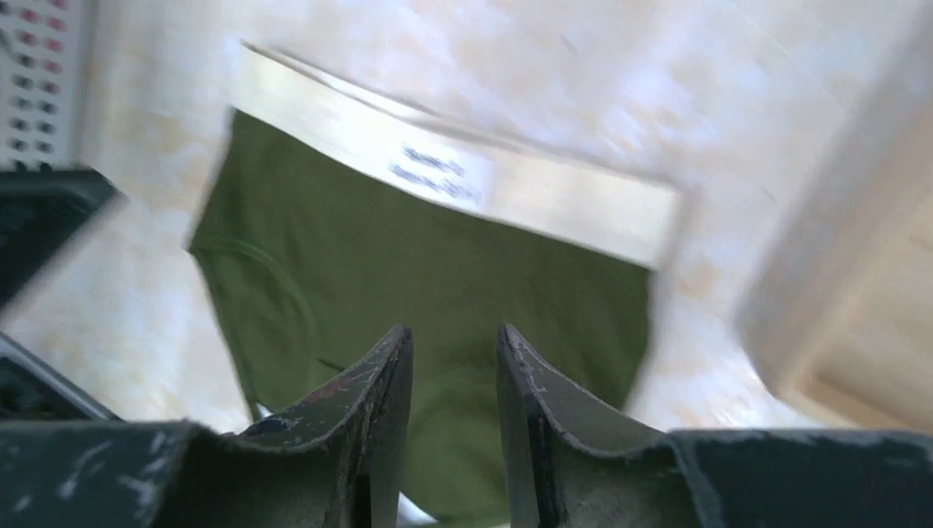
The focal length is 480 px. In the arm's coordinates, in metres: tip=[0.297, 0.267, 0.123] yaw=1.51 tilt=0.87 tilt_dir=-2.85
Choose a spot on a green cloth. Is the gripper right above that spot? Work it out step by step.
Green cloth: at (335, 259)
Spot straight below the gripper: (534, 295)
Gap right in the picture ≈ -0.125 m
Gap up in the picture ≈ 0.015 m
Picture right, in the arm's axes = (cos(yaw), sin(yaw)) = (cos(1.51), sin(1.51)) = (0.061, 0.998)
Picture up, in the arm's axes = (-sin(yaw), cos(yaw)) = (-0.998, 0.061)
Move = gap right × picture right + gap up × picture up = -0.125 × (0.061, 0.998) + 0.015 × (-0.998, 0.061) = (-0.023, -0.124) m
Goal = tip + move = (0.297, 0.267) + (-0.023, -0.124) = (0.274, 0.143) m
Length of the move = √((-0.023)² + (-0.124)²) = 0.126 m
Lined up (within 0.02 m)? 0.126 ≥ 0.02, so no
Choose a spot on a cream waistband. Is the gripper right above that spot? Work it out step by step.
Cream waistband: at (474, 171)
Spot straight below the gripper: (534, 295)
Gap right in the picture ≈ -0.033 m
Gap up in the picture ≈ 0.064 m
Picture right, in the arm's axes = (cos(yaw), sin(yaw)) = (cos(1.51), sin(1.51)) = (0.061, 0.998)
Picture up, in the arm's axes = (-sin(yaw), cos(yaw)) = (-0.998, 0.061)
Move = gap right × picture right + gap up × picture up = -0.033 × (0.061, 0.998) + 0.064 × (-0.998, 0.061) = (-0.066, -0.029) m
Goal = tip + move = (0.297, 0.267) + (-0.066, -0.029) = (0.231, 0.238) m
Length of the move = √((-0.066)² + (-0.029)²) = 0.072 m
Lined up (within 0.02 m)? 0.072 ≥ 0.02, so no
